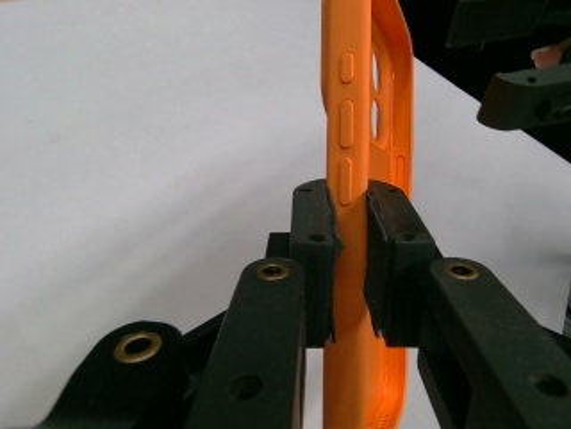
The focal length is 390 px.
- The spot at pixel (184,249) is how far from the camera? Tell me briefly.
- Around 9.4 inches.
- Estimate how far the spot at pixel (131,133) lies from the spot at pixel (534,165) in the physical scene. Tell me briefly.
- About 16.6 inches, straight-line.
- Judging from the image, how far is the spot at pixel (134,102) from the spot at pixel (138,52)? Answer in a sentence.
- They're about 2.5 inches apart.
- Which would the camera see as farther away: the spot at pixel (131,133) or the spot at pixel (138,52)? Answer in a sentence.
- The spot at pixel (138,52) is further away.
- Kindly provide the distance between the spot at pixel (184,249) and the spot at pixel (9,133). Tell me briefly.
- Best guess: 5.1 inches.
